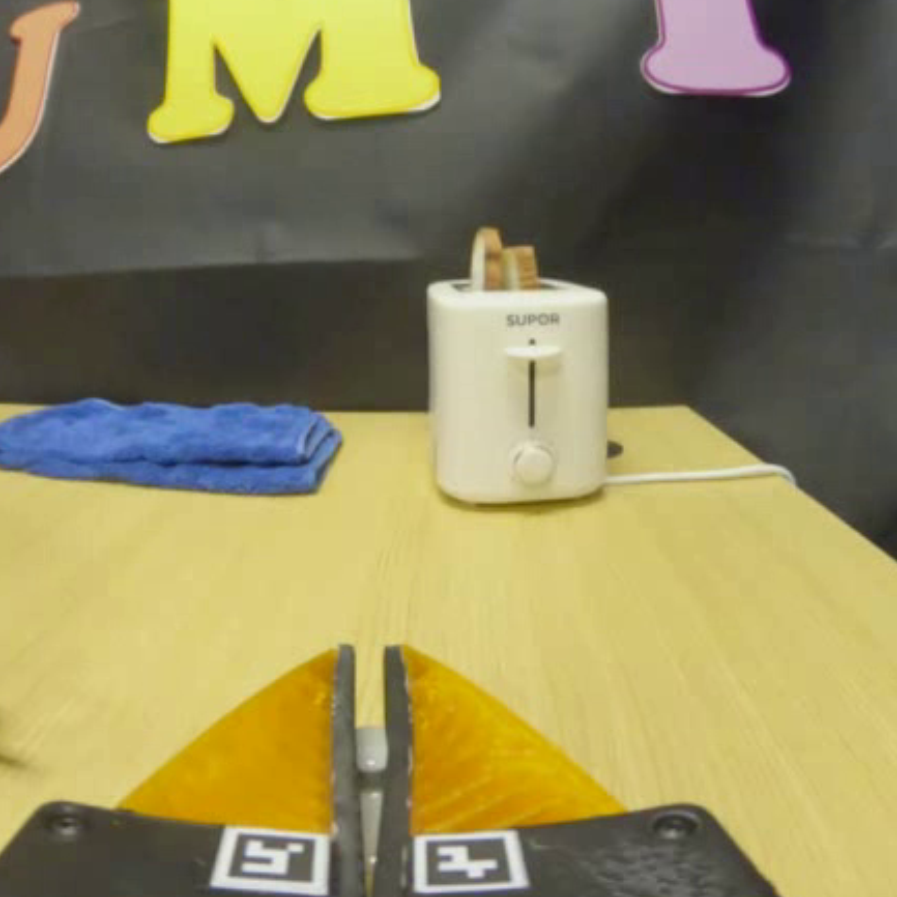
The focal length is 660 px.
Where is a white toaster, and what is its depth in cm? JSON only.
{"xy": [516, 340], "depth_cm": 42.7}
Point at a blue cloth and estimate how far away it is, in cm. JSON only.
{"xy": [233, 448], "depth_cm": 53.2}
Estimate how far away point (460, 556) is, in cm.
38.2
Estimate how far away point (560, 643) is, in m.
0.273
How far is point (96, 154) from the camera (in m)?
0.739
